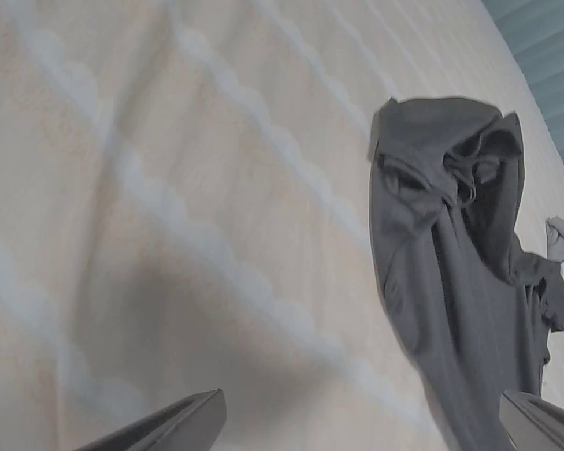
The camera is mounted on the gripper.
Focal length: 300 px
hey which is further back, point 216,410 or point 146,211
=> point 146,211
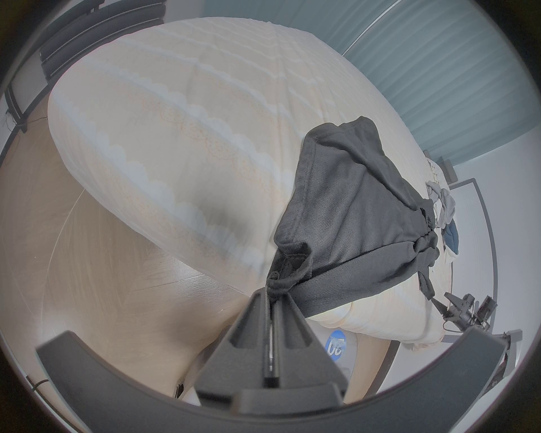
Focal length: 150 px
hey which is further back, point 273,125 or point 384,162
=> point 384,162
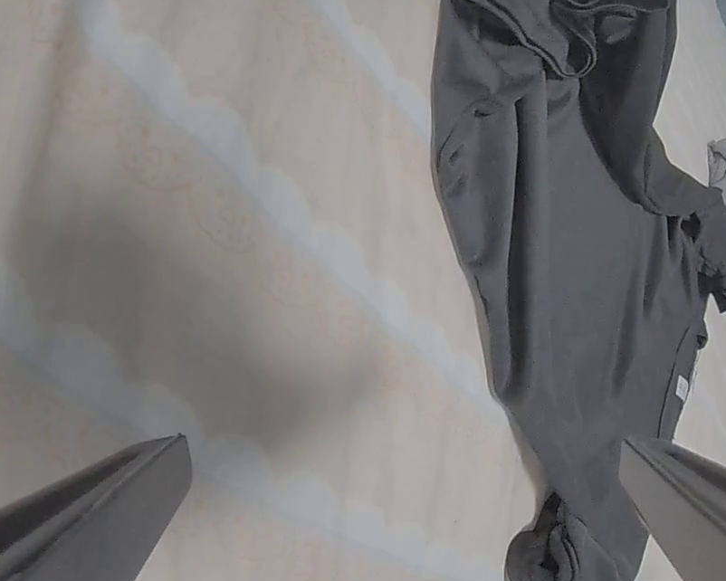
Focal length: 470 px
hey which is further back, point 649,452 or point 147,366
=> point 147,366
